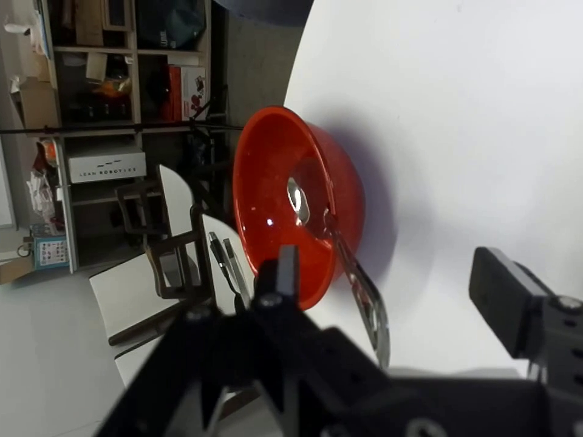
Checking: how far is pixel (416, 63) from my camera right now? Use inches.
11.3 inches

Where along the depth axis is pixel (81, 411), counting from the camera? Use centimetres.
157.0 centimetres

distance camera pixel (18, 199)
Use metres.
2.080 metres

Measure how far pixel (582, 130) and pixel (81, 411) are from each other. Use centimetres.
176.6 centimetres

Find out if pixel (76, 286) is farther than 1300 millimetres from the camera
Yes

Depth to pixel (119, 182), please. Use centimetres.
193.7 centimetres

